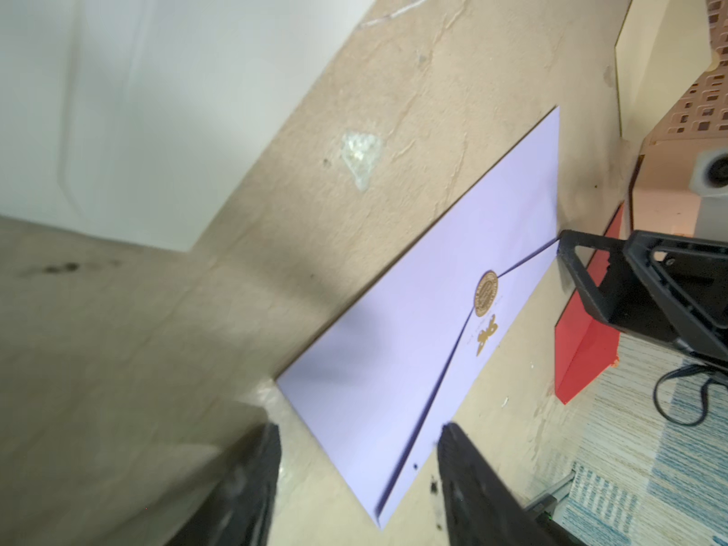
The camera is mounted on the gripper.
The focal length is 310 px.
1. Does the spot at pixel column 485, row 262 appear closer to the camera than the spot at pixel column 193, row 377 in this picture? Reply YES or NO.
NO
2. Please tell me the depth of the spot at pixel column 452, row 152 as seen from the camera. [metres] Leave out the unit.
0.127
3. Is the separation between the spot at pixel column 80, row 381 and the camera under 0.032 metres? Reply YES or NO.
NO
